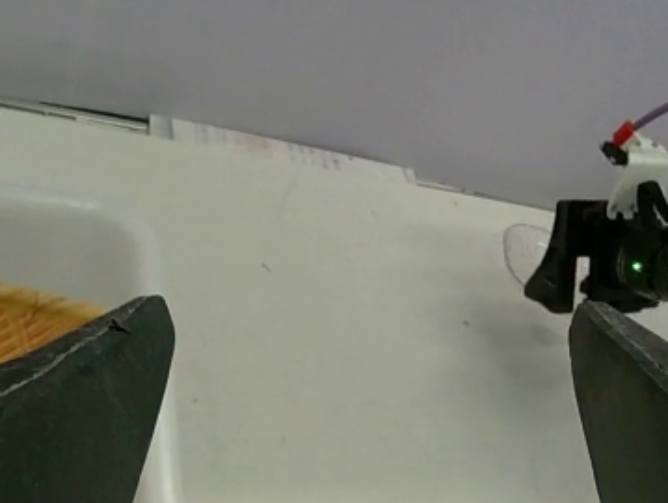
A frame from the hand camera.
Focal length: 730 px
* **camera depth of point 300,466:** 0.524 meters.
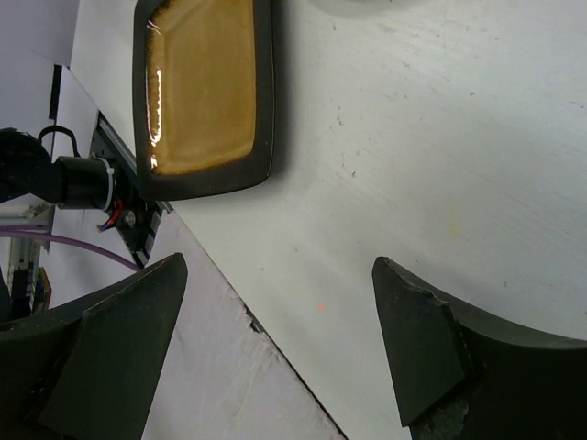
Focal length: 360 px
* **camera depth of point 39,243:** 0.808 meters.
